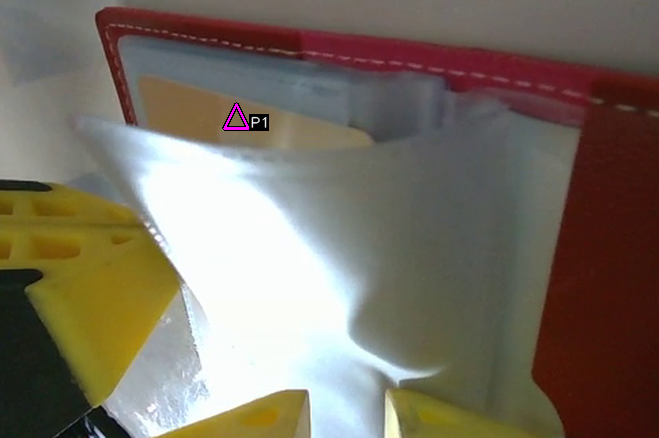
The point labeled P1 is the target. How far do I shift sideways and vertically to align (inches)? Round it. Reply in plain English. To point right at the point labeled P1, I need to shift 1 inch to the left and 2 inches up.
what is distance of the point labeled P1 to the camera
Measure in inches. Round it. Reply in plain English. The scene depth at the point labeled P1 is 4 inches.
